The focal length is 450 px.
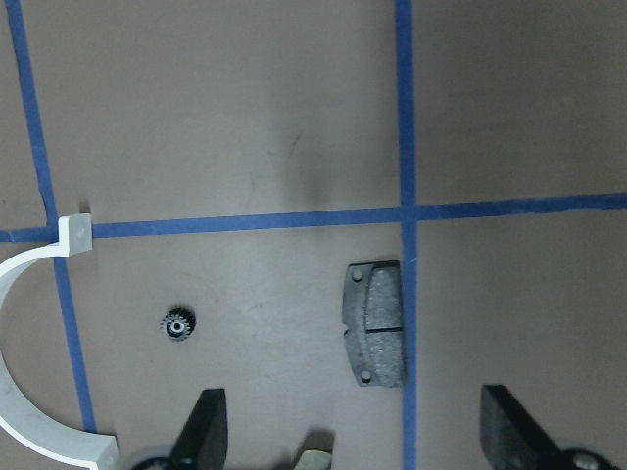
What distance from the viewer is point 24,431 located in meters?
0.34

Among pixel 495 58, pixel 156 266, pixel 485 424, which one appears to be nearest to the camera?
pixel 485 424

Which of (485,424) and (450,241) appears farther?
(450,241)

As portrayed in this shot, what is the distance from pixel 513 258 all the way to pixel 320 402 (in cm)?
17.1

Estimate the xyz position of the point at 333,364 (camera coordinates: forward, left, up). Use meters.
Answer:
(0.330, -0.013, -0.093)

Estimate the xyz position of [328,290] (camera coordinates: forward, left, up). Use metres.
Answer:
(0.318, -0.009, -0.037)

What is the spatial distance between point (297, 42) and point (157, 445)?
31.4cm

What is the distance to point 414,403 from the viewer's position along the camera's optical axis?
33.2cm

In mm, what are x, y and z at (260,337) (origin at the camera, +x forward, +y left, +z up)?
(328, 40, -73)

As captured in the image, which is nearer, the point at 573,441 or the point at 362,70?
the point at 362,70

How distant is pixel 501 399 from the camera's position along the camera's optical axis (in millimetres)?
135

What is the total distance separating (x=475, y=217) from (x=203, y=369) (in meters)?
0.22

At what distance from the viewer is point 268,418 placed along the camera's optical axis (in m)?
0.34

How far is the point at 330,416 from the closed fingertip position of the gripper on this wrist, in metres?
0.19

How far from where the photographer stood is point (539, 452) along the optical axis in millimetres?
111

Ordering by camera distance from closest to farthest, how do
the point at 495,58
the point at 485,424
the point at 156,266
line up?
1. the point at 485,424
2. the point at 495,58
3. the point at 156,266

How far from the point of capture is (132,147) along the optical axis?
0.31 metres

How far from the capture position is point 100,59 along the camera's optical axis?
0.966 ft

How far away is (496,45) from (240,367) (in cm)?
27.6

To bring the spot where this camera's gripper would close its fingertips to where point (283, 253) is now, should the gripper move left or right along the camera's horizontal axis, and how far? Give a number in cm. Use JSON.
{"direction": "left", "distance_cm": 3.5}

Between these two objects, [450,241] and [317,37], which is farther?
[450,241]

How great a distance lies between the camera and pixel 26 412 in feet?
1.14

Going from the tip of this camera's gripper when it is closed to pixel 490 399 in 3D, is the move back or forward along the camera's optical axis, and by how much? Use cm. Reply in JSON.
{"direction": "back", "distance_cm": 2.3}

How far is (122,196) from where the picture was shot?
313mm

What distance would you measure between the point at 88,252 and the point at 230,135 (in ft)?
0.44

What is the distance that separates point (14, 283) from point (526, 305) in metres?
0.37

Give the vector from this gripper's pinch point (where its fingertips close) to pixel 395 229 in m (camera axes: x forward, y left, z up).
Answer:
(0.145, -0.041, 0.062)
